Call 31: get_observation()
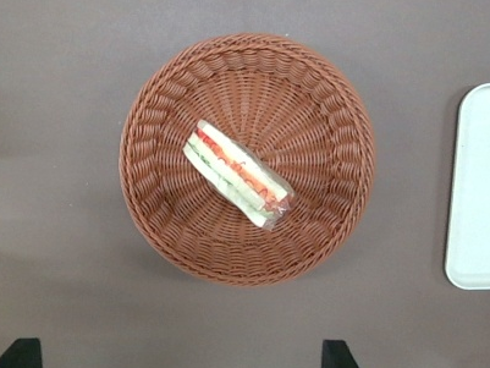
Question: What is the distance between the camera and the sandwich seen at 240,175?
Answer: ~19.8 in

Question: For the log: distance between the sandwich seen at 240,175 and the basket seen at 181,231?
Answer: ~5.3 in

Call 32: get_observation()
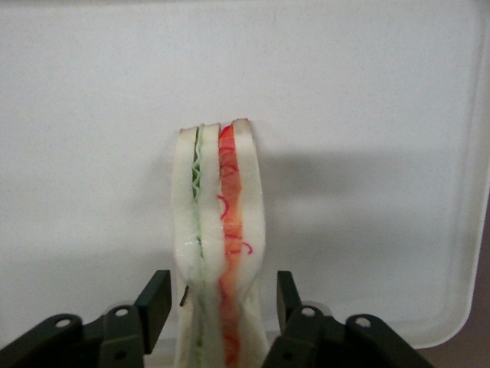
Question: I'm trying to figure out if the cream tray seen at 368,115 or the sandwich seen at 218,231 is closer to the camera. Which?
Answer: the sandwich

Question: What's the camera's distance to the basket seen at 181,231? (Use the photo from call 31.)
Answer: ~23.3 in

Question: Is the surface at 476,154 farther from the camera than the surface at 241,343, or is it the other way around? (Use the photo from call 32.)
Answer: the surface at 476,154

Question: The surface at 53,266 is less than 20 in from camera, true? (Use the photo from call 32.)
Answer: yes

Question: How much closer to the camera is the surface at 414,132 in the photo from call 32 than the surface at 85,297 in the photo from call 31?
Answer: 16.7 in

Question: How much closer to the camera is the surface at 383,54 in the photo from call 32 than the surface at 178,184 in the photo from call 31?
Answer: 15.8 in

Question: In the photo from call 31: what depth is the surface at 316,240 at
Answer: ~23.0 in

